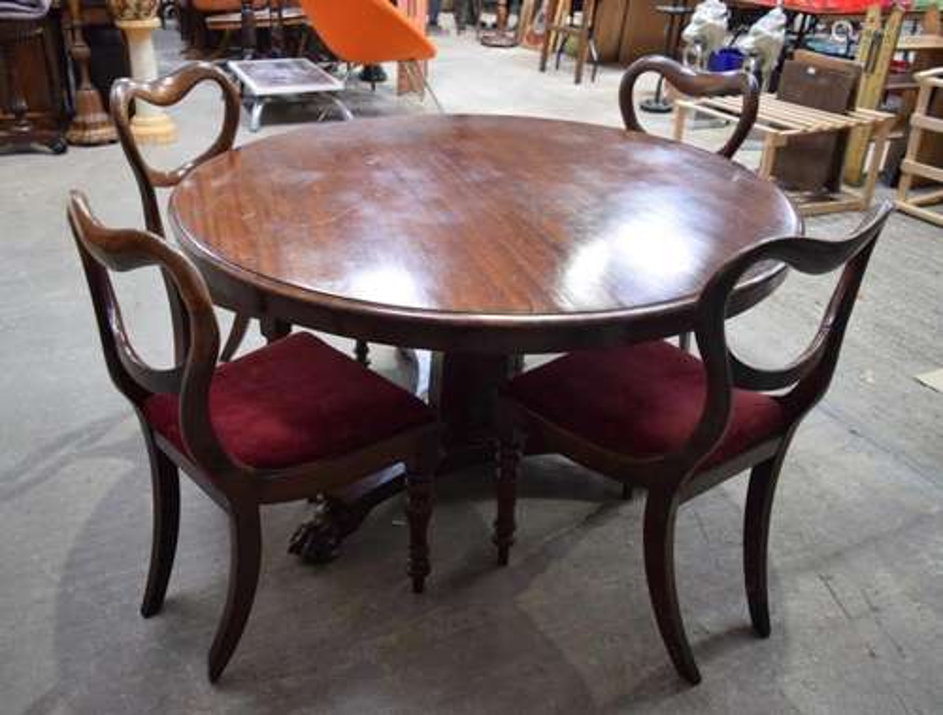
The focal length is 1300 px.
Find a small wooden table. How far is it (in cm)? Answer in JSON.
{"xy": [476, 240], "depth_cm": 235.1}
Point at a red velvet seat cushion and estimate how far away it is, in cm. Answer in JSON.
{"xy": [295, 404], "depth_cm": 239.2}
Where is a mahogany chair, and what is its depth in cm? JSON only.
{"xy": [249, 423], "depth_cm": 232.4}
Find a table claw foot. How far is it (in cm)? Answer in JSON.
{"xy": [325, 531], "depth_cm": 272.3}
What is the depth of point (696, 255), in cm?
231.6
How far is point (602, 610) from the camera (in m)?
2.642
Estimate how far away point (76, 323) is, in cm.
365.5
